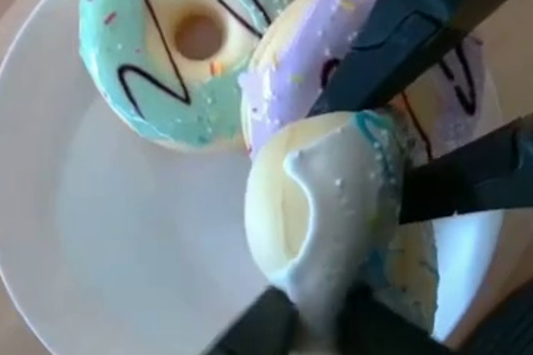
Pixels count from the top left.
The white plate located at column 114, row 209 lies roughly 11 cm from the fingertips.
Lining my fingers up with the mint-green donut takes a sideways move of 4 cm left.
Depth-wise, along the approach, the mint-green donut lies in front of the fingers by 6 cm.
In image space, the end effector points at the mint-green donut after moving up.
